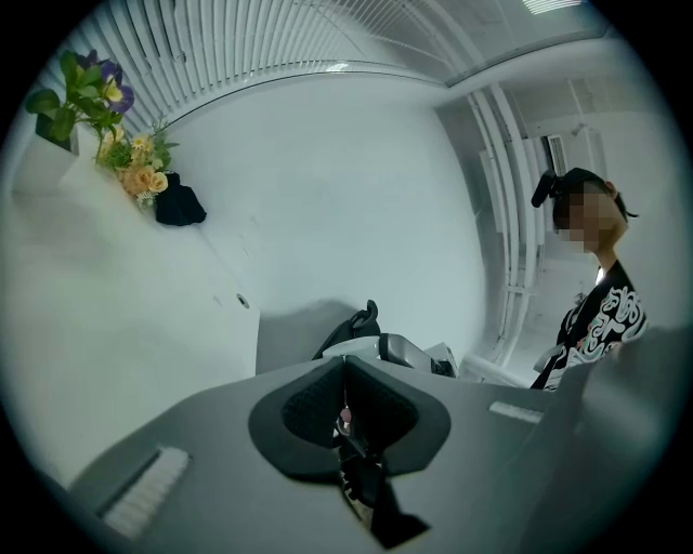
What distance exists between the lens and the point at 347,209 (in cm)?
75.5

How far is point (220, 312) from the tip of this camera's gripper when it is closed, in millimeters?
383

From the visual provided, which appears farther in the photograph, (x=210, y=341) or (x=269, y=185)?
(x=269, y=185)

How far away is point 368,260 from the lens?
33.62 inches

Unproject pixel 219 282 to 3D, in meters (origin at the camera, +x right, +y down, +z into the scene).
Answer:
(-0.391, 0.025, 0.423)

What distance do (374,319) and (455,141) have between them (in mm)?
1797

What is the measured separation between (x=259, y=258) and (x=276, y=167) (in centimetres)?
38.8

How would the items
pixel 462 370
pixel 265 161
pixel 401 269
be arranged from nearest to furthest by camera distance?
1. pixel 265 161
2. pixel 401 269
3. pixel 462 370

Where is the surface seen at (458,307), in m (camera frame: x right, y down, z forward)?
(1.124, 0.335, 1.449)

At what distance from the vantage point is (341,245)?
0.77m

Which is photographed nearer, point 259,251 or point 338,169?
point 259,251

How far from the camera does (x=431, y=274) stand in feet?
3.71

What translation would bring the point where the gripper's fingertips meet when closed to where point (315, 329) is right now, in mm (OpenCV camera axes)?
(-164, 215, 658)

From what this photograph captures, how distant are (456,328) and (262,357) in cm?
179.0

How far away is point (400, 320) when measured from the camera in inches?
40.98

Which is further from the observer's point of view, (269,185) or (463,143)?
(463,143)

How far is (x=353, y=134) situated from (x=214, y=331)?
990 millimetres

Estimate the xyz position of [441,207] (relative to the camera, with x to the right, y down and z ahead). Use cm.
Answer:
(71.4, -51.8, 109.1)

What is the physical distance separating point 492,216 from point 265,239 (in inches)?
91.99

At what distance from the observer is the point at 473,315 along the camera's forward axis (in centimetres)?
169.8

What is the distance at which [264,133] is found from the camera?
1.670 feet

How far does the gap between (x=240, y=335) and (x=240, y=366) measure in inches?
4.14

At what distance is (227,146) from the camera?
0.46m

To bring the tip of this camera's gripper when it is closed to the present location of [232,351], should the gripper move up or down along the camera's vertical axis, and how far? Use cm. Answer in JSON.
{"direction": "down", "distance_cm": 10.2}

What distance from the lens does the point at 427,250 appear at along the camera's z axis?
1.07m

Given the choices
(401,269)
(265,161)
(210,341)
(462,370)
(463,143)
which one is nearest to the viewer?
(210,341)

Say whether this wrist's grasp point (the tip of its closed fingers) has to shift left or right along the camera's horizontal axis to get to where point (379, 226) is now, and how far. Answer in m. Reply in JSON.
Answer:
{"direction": "right", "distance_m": 0.166}
